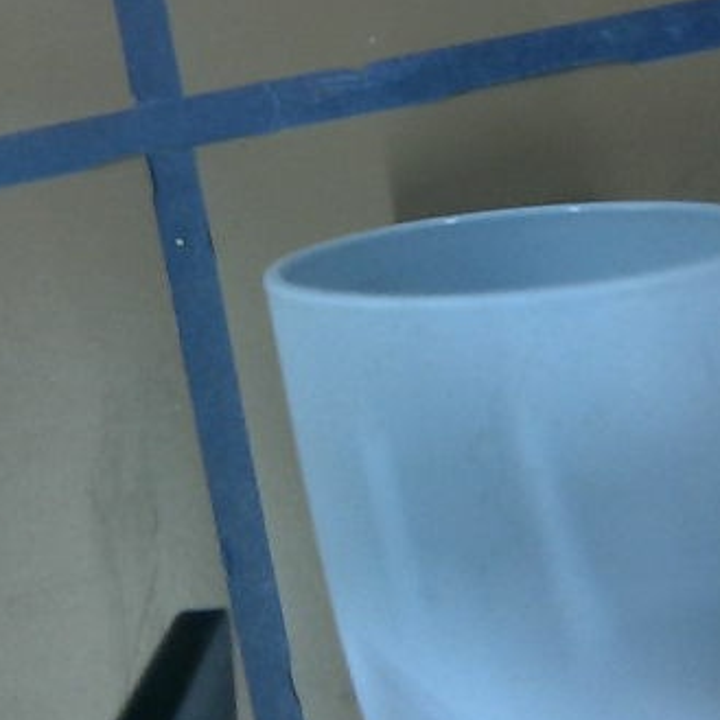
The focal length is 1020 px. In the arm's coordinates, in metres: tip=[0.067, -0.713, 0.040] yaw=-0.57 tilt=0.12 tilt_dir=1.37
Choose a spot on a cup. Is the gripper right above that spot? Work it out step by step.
Cup: at (535, 390)
Where the gripper would land: (534, 624)
Offset right in the image ≈ 0.001 m
Offset up in the image ≈ 0.040 m
Image right, in the arm's axes = (cos(yaw), sin(yaw)) = (cos(-0.57), sin(-0.57)) = (0.842, -0.540)
Image up, in the arm's axes = (-sin(yaw), cos(yaw)) = (0.540, 0.842)
Move = offset right * image right + offset up * image up = 0.001 * (0.842, -0.540) + 0.040 * (0.540, 0.842) = (0.022, 0.033) m
Target = tip + move = (0.067, -0.713) + (0.022, 0.033) = (0.089, -0.680) m
Length of the move = sqrt(0.022^2 + 0.033^2) = 0.040 m
Lined up (within 0.02 m)? 0.040 >= 0.02, so no
